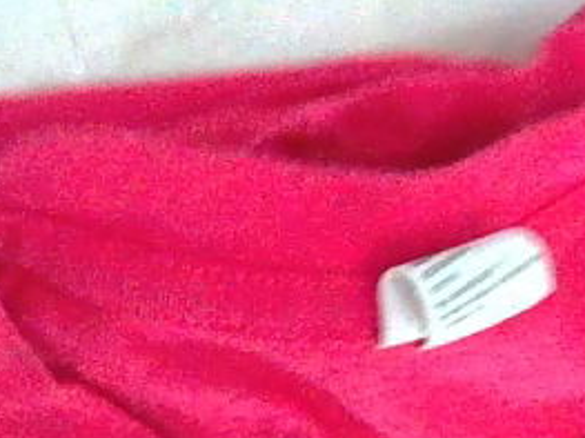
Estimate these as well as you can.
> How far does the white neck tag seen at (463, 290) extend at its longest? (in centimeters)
~3.3 cm
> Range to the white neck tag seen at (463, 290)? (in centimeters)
~14.7 cm
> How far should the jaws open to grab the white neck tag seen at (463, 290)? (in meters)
~0.015 m
